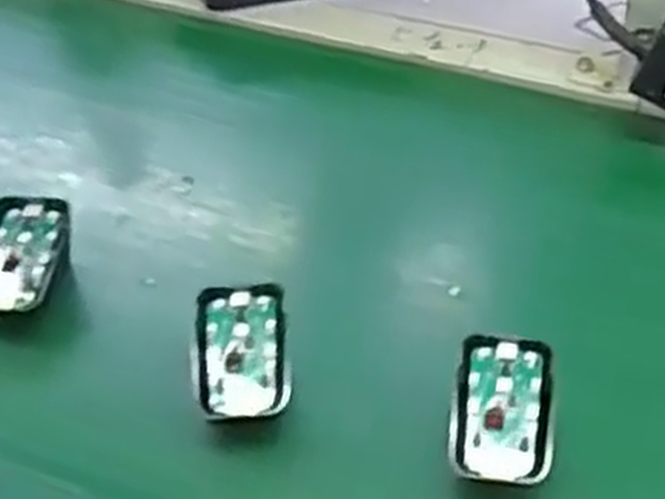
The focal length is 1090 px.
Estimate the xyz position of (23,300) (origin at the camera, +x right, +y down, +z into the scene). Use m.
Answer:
(-0.156, 0.025, 0.568)

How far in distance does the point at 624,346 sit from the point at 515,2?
27.4 cm

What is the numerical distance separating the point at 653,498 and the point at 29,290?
1.495ft

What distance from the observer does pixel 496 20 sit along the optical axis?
80.6cm

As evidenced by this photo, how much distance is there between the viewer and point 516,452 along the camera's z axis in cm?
48.0

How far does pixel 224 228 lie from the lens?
63.2cm

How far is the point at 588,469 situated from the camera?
2.536ft

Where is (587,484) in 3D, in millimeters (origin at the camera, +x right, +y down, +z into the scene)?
(180, 165, 772)

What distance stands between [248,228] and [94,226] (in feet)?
0.284

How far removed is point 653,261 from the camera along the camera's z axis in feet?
2.532

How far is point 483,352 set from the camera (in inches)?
19.85

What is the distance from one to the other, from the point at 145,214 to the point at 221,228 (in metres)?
0.046

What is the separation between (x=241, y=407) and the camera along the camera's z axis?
0.511 meters

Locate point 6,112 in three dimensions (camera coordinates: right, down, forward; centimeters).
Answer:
(-24.2, -10.3, 82.5)

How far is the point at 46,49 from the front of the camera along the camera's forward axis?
0.862m

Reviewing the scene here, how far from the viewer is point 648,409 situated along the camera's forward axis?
30.52 inches
